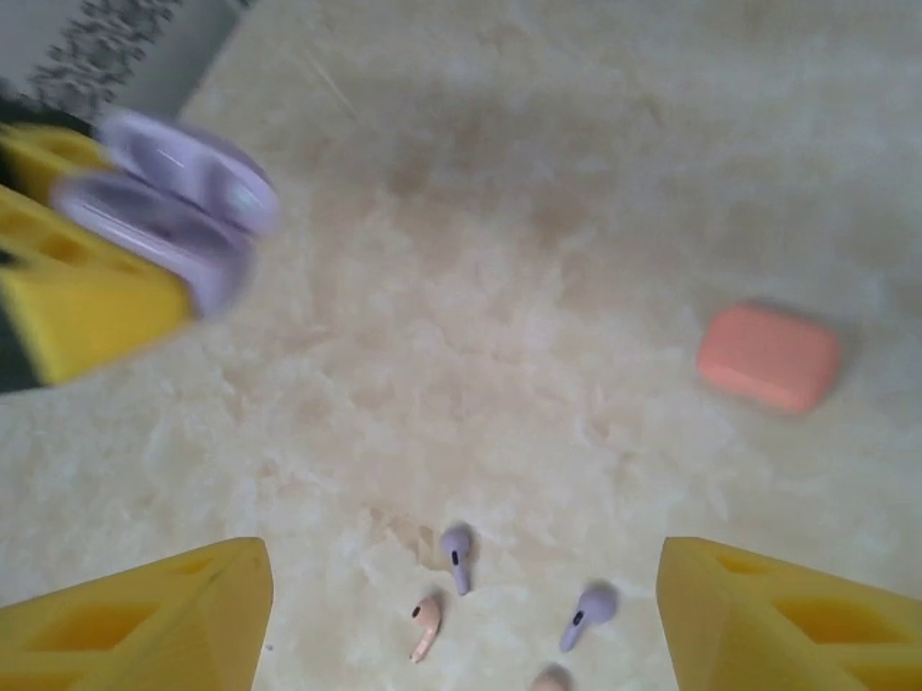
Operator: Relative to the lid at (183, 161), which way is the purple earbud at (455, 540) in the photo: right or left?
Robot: right
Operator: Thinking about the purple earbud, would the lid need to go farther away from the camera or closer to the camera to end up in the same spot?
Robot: farther
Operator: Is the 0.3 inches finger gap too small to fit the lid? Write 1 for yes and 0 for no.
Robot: 1
